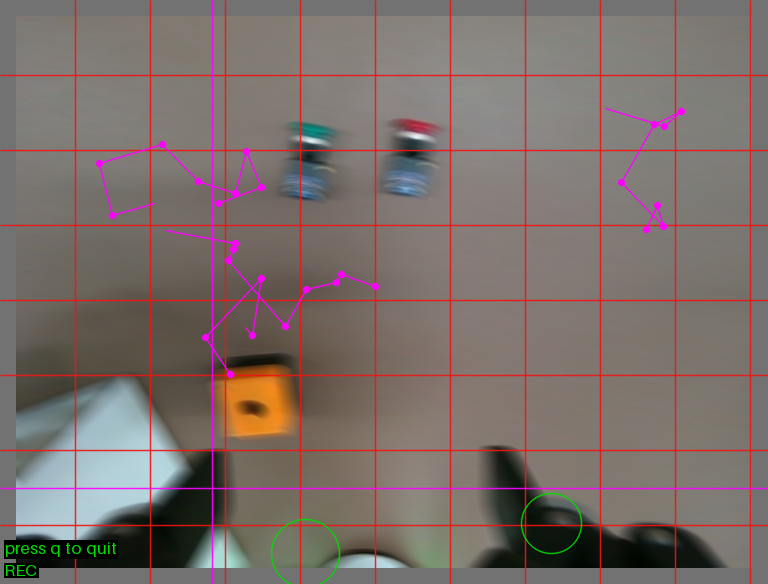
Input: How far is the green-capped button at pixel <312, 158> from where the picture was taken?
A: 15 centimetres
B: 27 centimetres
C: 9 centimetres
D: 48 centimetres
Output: D
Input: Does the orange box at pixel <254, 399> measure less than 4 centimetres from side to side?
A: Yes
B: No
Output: B
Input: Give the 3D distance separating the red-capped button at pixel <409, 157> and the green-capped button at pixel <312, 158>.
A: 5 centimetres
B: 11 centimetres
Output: B
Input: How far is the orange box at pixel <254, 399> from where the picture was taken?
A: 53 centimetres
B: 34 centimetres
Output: A
